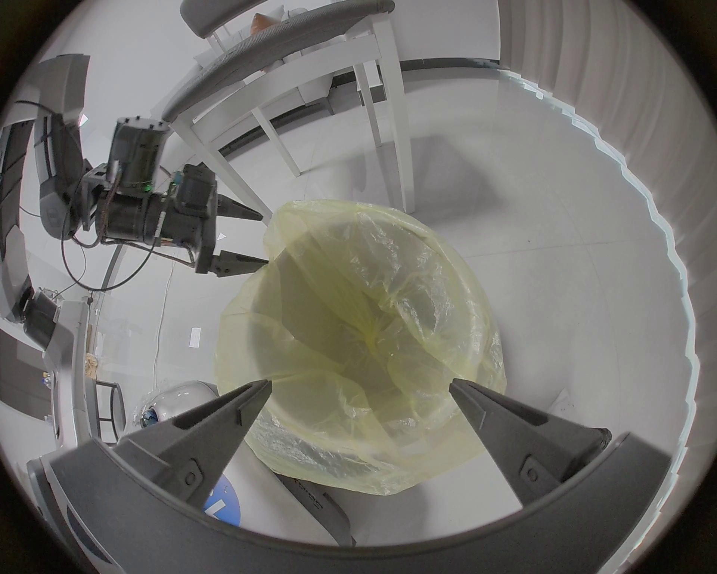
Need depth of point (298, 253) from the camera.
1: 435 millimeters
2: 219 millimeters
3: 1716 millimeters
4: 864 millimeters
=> 2
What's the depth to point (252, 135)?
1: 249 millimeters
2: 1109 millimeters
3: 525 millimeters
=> 2
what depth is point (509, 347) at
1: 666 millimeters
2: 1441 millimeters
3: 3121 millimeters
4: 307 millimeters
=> 4
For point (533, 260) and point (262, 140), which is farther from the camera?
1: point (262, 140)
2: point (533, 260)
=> 1
